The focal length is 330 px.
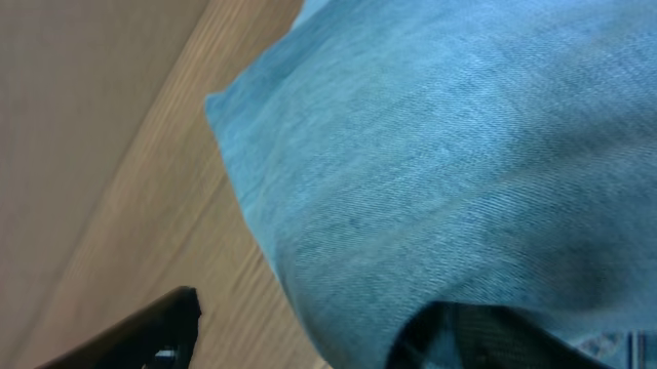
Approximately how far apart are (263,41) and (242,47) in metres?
0.03

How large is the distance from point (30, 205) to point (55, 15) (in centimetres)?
23.6

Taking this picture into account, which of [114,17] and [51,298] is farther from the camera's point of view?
[51,298]

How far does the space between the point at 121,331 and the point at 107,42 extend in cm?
41.3

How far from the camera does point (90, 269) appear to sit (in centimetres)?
46.5

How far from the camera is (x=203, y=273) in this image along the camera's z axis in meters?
0.37

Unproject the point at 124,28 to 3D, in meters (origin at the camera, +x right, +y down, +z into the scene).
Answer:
(-0.228, -0.176, 0.375)

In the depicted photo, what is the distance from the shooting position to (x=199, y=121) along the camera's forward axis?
0.40 meters

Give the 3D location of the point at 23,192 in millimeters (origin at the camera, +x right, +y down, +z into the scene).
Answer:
(-366, 11, 399)

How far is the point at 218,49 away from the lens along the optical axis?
0.40 metres

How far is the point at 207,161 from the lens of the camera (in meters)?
0.39

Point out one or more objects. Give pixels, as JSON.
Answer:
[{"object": "jeans", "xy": [441, 154]}]

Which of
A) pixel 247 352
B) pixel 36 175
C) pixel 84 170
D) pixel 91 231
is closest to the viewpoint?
pixel 247 352

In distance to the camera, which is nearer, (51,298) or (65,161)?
(65,161)

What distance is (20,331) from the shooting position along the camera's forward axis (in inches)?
20.00

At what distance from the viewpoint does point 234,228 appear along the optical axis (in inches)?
14.22

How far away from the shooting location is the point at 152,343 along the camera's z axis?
0.235 ft

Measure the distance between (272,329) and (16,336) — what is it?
1.540 feet
